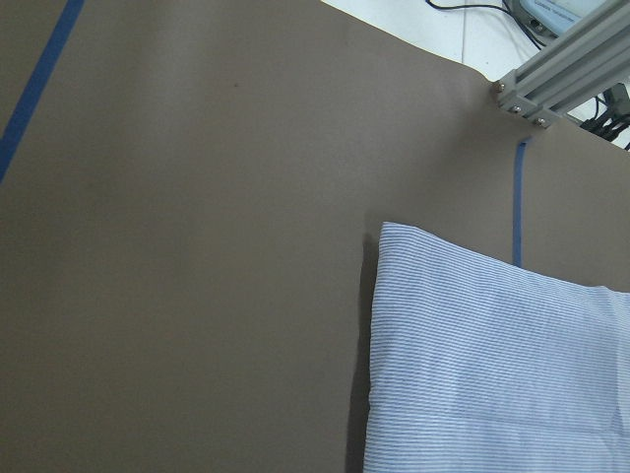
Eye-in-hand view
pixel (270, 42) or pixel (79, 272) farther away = pixel (270, 42)
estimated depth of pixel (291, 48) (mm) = 376
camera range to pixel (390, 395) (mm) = 321
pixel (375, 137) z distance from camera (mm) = 384
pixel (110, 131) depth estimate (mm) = 299
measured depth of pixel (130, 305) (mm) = 275
